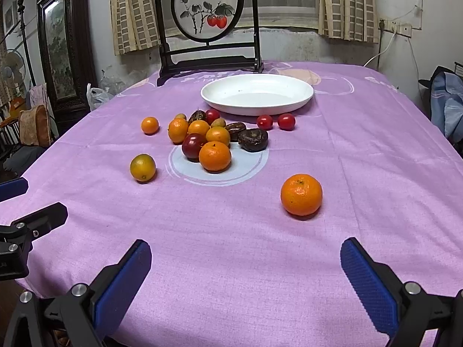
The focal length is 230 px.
### Which is farther out, the dark stand or the lone orange?
the dark stand

### would the lone orange be more than 0.7 inches across
Yes or no?
yes

